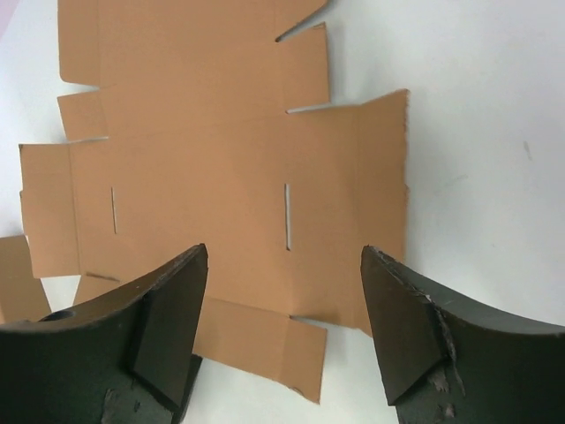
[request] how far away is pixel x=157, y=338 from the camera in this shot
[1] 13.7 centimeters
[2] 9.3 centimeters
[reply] [2] 9.3 centimeters
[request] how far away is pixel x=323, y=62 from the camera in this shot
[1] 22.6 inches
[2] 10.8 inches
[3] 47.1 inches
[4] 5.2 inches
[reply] [2] 10.8 inches
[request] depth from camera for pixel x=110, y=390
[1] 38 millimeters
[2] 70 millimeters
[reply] [2] 70 millimeters
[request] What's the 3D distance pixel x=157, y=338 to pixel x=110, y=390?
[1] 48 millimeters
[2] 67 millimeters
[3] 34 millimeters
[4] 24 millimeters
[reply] [4] 24 millimeters
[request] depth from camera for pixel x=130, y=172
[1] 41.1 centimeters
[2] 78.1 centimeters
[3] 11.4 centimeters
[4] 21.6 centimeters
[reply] [1] 41.1 centimeters
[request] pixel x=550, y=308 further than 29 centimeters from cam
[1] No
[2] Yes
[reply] [1] No
